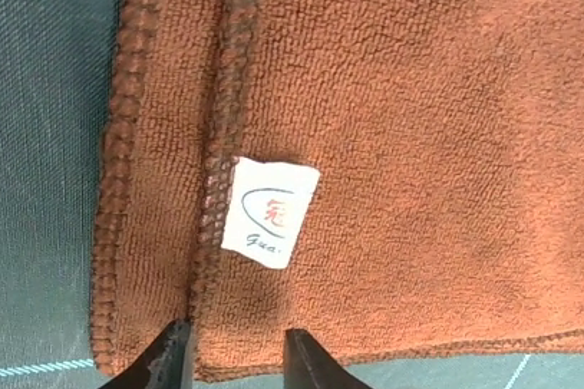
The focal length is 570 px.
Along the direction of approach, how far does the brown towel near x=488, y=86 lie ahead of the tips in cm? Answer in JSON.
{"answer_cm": 3.2}

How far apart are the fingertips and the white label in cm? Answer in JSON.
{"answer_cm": 4.2}

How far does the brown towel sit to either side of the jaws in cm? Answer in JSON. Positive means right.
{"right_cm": 5.8}

